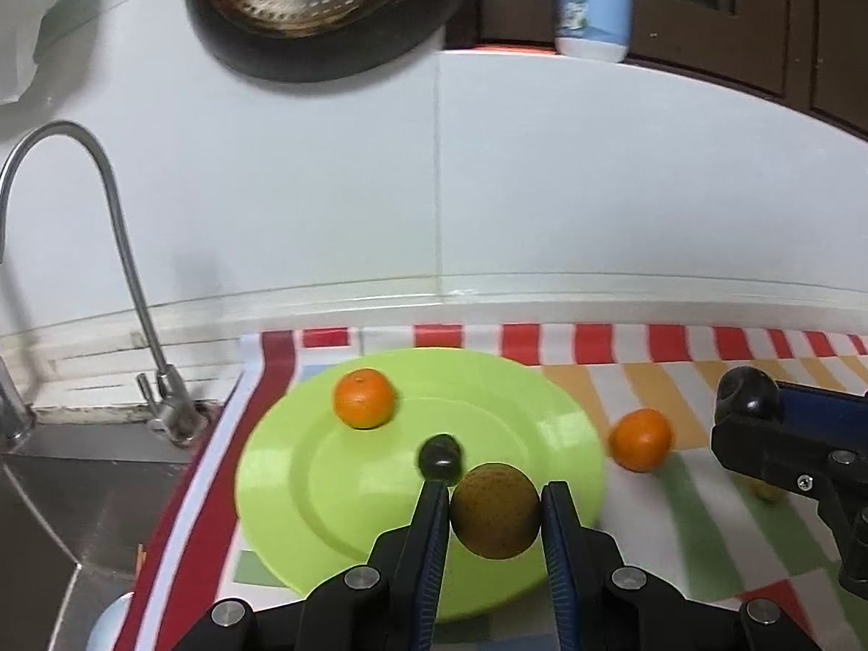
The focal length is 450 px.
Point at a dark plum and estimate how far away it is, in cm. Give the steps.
Location: (440, 456)
Endpoints: (417, 459), (462, 459)
Apparent size = 462 - 417 = 45 px
Physical size ≈ 2.5 cm
Distance = focal length · physical size / apparent size = 450 · 2.5 / 45 = 25.0 cm
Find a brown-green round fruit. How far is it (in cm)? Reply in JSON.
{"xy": [495, 510], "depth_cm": 11.2}
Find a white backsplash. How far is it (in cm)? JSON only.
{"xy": [500, 191], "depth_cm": 32.8}
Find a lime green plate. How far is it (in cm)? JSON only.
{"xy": [323, 469], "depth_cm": 25.9}
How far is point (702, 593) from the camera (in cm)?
19.7
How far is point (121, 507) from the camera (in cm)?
23.8
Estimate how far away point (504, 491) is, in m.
0.115
